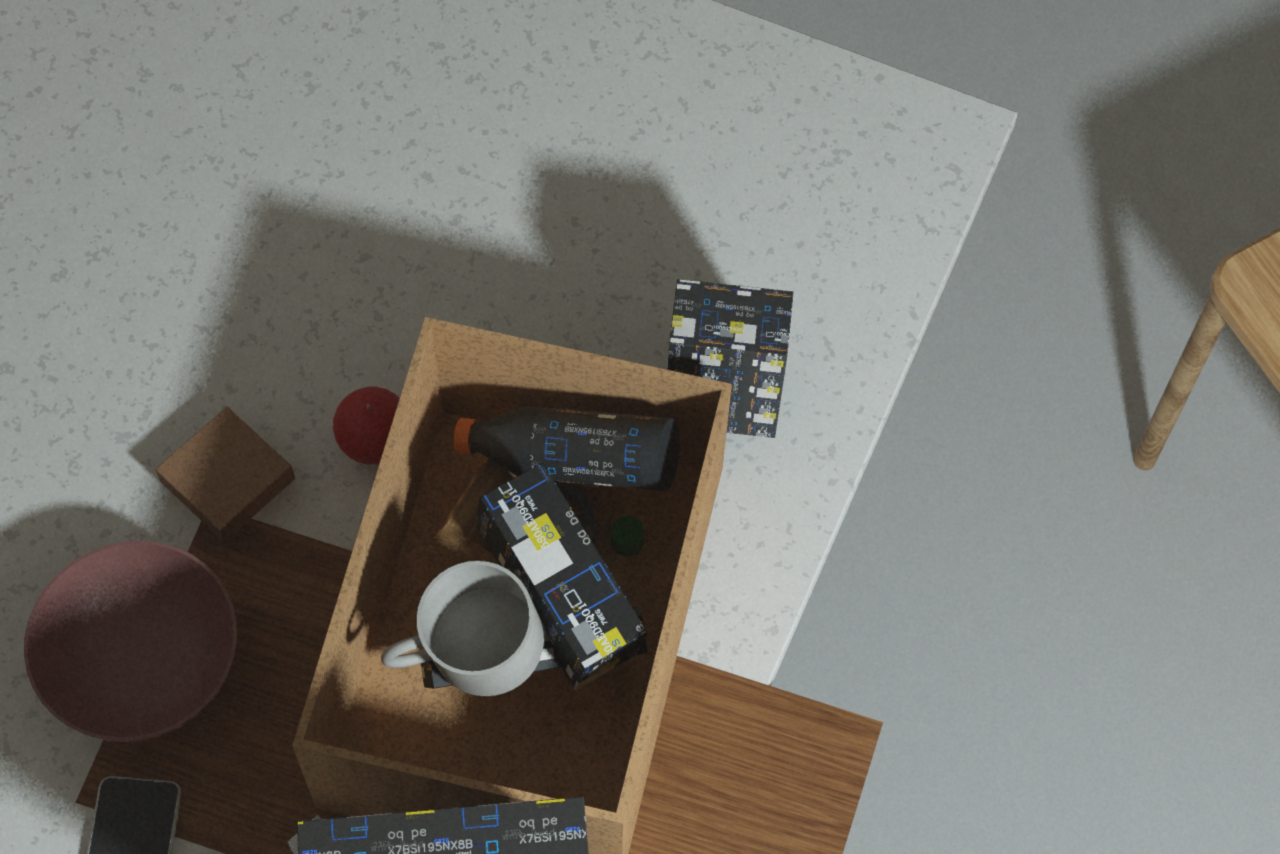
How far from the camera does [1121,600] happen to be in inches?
115.58

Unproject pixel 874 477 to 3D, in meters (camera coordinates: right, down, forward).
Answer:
(0.286, 0.062, 2.999)

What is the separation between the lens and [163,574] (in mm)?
2091

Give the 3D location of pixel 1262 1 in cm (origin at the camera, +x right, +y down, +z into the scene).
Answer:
(83.4, -57.0, 330.1)

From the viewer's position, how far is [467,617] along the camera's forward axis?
1978 millimetres

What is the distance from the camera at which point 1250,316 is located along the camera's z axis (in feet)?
8.462

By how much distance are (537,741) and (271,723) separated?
0.735ft

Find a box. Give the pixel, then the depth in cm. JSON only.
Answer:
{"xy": [560, 574], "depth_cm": 195.2}

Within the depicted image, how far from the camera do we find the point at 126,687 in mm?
2074

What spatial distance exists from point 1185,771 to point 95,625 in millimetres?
1349

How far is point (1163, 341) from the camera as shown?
10.114 feet

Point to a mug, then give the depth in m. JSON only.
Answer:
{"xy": [475, 630], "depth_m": 1.974}

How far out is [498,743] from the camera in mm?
2059

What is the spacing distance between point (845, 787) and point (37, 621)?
0.686 meters

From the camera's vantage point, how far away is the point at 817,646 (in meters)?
2.906

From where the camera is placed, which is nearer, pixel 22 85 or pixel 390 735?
pixel 390 735

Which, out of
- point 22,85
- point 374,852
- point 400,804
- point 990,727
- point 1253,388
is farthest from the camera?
point 1253,388

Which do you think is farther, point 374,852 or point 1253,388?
point 1253,388

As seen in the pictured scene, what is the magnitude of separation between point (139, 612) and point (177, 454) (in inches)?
5.58
